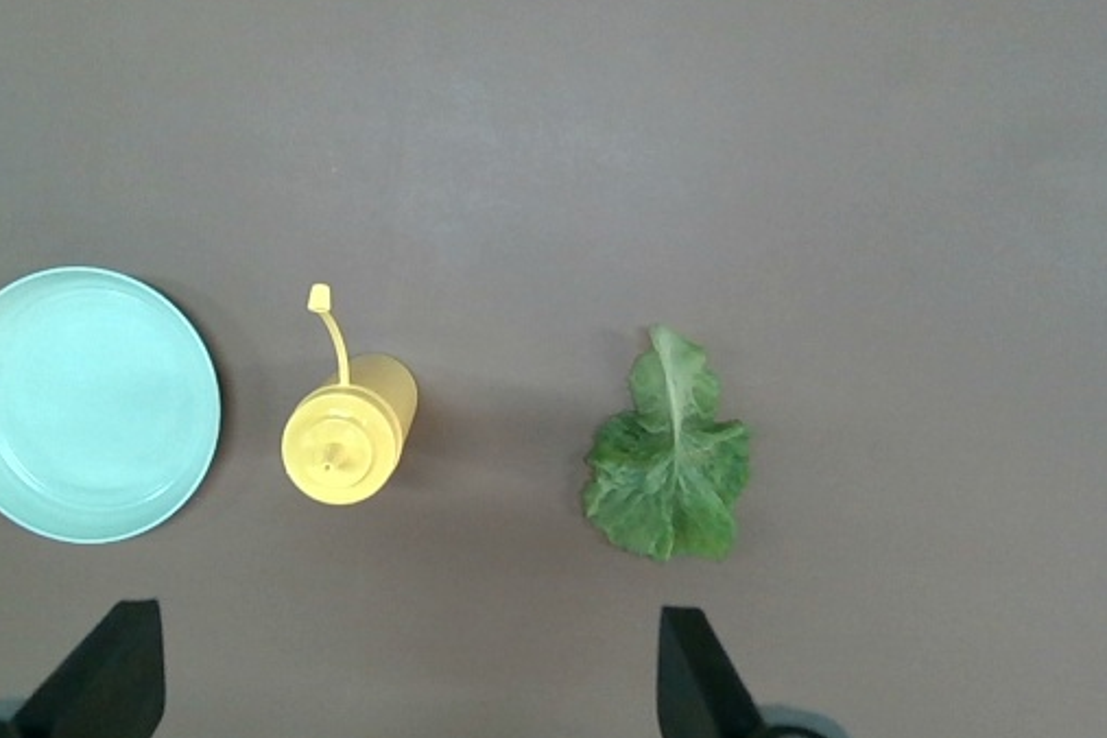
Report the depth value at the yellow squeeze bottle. 0.445m.
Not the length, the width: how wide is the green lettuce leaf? 0.109m.
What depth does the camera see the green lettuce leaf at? 0.593m.
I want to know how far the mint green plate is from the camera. 0.612m.
